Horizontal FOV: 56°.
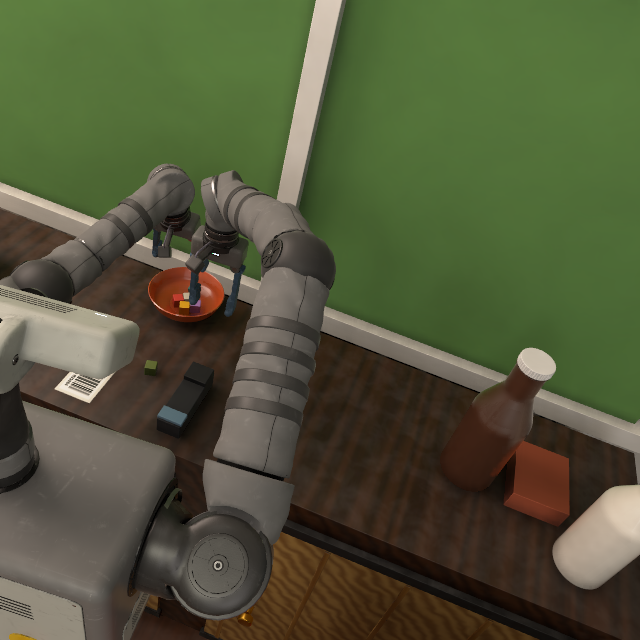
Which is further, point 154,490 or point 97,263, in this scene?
point 97,263

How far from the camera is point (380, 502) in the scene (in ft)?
3.960

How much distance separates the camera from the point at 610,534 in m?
1.057

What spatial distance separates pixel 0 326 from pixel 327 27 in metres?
0.932

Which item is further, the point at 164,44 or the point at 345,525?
the point at 164,44

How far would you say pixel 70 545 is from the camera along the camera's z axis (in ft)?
1.882

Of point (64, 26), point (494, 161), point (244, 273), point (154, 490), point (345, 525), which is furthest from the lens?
point (244, 273)

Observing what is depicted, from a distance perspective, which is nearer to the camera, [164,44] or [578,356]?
[164,44]

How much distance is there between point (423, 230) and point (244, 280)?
1.698 feet

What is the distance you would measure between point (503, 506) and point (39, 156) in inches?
57.39

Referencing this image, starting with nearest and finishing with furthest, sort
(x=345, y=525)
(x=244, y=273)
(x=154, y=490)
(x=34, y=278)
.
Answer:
(x=154, y=490), (x=34, y=278), (x=345, y=525), (x=244, y=273)

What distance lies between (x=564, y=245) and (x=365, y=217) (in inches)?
17.79

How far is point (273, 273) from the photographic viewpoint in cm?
75.7

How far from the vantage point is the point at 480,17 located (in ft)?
3.652

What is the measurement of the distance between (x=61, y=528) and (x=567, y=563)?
0.958m

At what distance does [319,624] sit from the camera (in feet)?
4.640

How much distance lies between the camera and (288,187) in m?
1.415

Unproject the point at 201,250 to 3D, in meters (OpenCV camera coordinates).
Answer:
(-0.221, -0.130, 1.127)

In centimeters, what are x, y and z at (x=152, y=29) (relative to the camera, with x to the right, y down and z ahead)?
(-36.5, -63.3, 131.7)

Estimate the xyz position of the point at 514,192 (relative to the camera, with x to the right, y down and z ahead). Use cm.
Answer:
(41.7, -27.3, 129.5)

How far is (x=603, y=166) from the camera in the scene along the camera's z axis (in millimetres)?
1208

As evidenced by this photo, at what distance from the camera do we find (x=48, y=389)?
1.229 metres

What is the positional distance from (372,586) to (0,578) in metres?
0.842
